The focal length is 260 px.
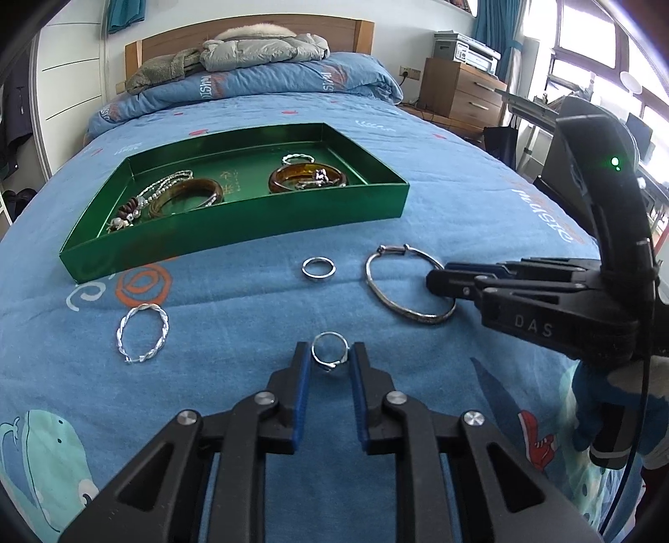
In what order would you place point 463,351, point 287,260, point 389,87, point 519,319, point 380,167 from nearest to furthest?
point 519,319, point 463,351, point 287,260, point 380,167, point 389,87

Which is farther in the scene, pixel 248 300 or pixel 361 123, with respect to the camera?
pixel 361 123

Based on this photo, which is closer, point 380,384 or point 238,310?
point 380,384

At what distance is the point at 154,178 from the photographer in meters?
0.254

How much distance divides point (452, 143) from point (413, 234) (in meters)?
0.487

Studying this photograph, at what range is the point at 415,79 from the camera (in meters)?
1.369

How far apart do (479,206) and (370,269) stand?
20.3cm

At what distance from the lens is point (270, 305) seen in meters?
0.145

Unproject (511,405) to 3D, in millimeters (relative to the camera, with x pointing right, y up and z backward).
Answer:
(105, -72, -109)

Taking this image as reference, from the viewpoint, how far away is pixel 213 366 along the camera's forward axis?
0.117 meters

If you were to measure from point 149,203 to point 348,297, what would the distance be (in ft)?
0.685

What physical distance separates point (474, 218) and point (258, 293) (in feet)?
0.767

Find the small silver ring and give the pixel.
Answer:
(329, 351)

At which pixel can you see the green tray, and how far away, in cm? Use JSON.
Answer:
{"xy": [234, 234], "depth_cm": 17.3}

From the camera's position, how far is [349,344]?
13.2cm

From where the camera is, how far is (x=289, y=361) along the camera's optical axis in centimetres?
12.4

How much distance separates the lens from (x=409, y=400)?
7.4cm

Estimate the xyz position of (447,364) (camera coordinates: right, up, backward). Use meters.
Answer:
(0.065, -0.046, -0.127)

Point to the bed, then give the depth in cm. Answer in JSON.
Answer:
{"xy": [460, 201], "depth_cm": 26.8}

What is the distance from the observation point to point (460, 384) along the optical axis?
0.390 feet
